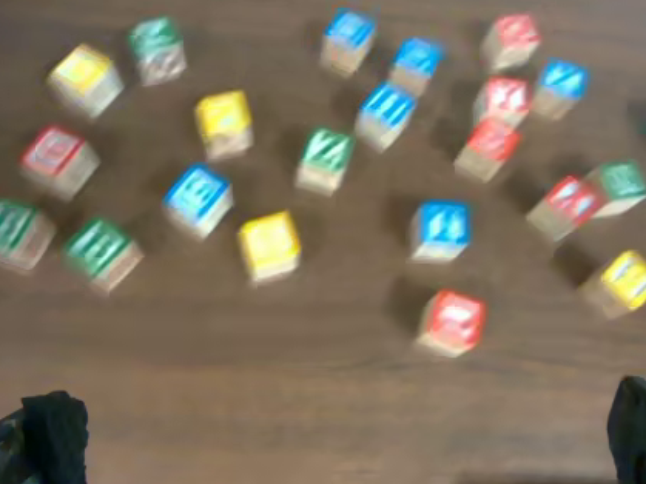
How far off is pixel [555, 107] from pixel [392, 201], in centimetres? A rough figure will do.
about 17 centimetres
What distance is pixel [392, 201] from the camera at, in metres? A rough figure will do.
about 0.38 metres
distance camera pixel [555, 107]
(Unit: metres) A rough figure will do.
about 0.41 metres
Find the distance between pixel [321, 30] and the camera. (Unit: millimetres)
about 439 millimetres
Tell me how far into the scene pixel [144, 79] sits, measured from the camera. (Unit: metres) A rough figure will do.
about 0.40 metres
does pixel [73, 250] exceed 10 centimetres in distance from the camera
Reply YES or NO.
YES
